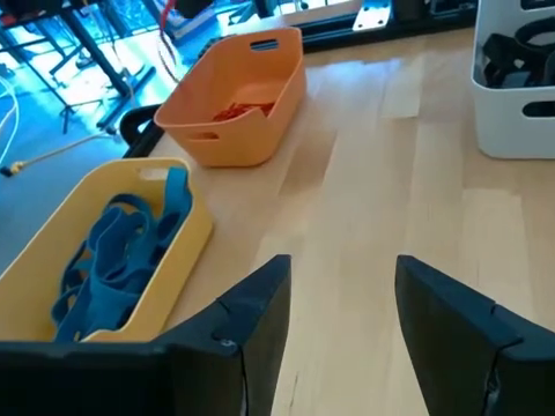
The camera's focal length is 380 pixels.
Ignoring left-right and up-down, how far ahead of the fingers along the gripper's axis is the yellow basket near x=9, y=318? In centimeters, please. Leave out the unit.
17.7

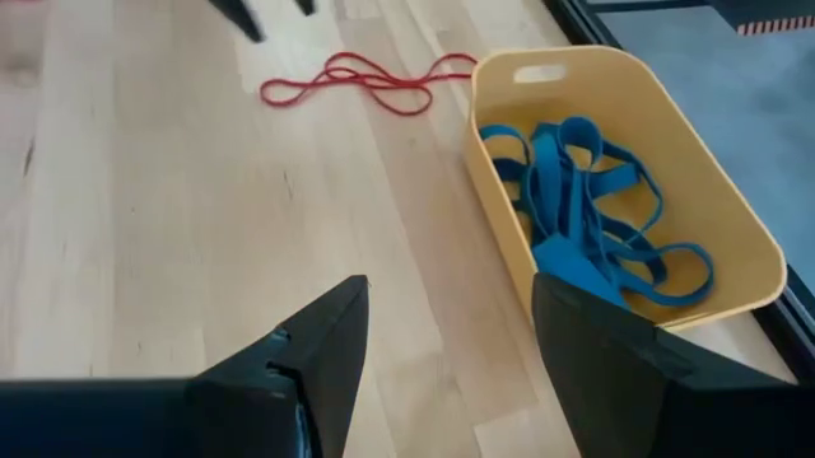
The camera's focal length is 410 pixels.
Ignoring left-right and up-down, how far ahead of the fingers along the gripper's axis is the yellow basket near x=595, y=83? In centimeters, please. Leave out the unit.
24.6

